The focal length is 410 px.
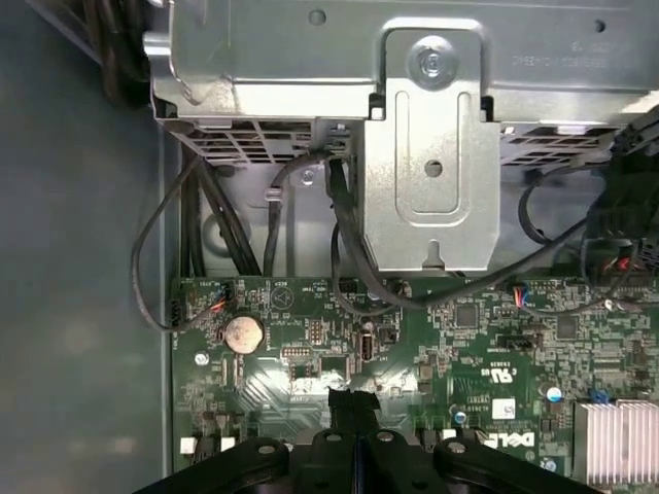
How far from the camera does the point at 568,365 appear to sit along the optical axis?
0.233 m

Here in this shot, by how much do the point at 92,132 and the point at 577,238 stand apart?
0.241 m

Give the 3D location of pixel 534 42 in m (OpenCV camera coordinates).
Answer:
(0.074, -0.075, 0.144)

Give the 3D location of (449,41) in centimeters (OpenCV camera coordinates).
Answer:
(4.3, -7.4, 14.1)

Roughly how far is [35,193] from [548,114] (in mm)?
174

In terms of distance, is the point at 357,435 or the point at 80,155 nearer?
the point at 357,435

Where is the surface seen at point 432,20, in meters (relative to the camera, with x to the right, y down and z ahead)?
(0.037, -0.081, 0.141)

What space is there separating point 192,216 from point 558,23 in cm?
19.6

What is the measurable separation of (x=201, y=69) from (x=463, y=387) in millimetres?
209

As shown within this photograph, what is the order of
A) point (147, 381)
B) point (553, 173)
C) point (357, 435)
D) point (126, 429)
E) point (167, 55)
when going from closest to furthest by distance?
point (167, 55) < point (357, 435) < point (126, 429) < point (147, 381) < point (553, 173)

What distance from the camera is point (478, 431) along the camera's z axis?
228mm

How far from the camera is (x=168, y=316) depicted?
0.217 metres

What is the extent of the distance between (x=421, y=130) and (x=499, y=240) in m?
0.128

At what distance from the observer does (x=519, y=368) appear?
0.232 metres

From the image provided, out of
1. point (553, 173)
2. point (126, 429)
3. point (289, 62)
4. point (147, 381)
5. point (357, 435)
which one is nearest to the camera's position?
point (357, 435)

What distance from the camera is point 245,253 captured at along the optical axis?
9.25 inches

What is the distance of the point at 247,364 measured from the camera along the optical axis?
0.226 metres

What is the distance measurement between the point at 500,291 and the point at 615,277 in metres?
0.064

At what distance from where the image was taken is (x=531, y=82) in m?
0.146

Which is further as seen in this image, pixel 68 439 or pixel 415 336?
pixel 415 336

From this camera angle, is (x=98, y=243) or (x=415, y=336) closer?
(x=98, y=243)

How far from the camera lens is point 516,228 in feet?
0.800

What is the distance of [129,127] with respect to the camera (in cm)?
17.9
